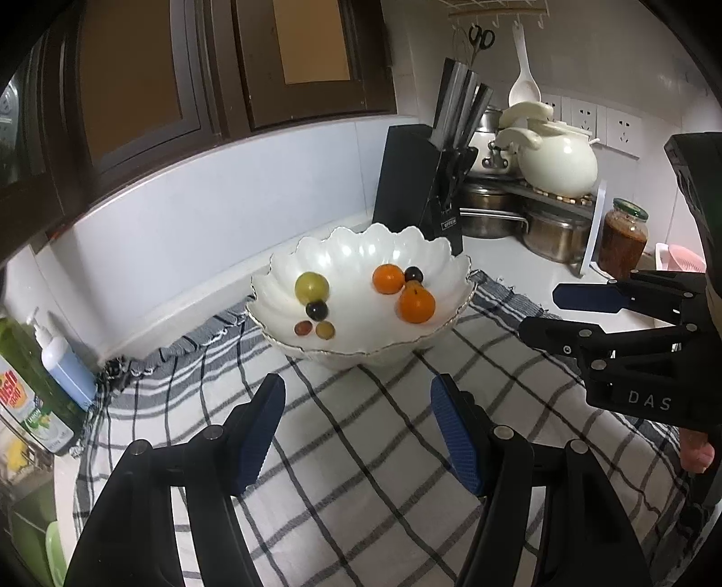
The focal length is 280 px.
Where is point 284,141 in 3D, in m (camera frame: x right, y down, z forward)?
(-0.116, -0.264, 0.377)

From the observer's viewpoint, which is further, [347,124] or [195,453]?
[347,124]

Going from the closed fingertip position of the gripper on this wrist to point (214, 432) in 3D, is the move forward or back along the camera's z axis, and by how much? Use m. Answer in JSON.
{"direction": "back", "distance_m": 0.057}

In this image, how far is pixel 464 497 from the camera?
177mm

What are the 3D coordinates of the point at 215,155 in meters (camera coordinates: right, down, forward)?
(-0.206, -0.220, 0.320)

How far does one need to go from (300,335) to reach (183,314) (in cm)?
21.1

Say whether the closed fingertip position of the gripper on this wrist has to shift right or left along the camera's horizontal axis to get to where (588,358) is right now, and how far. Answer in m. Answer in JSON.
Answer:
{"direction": "right", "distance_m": 0.103}

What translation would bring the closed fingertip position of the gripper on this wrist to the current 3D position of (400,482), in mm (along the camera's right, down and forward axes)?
(37, 113, 69)

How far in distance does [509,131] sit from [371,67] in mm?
352

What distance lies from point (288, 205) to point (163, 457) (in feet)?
1.436

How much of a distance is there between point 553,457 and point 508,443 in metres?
0.018

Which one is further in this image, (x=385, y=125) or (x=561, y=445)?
(x=385, y=125)

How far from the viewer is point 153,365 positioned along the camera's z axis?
12.89 inches

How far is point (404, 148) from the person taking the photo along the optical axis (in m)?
0.364

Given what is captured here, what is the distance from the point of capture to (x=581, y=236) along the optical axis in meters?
0.374

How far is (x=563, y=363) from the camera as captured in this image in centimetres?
26.0

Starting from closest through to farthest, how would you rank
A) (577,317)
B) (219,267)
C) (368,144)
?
(577,317) < (219,267) < (368,144)

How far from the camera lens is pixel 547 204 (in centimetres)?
38.3

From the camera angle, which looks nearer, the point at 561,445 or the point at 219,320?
the point at 561,445

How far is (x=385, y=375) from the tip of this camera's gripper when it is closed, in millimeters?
171

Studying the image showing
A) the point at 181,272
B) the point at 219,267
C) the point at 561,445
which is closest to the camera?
the point at 561,445

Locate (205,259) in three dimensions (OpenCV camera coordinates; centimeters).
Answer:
(-23.8, -7.5, 38.5)

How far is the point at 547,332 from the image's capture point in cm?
12.5

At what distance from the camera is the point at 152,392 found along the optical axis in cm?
29.9

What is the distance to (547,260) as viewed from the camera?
1.436 feet

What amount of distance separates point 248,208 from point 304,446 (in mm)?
350

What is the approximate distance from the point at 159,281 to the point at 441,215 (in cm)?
45.5
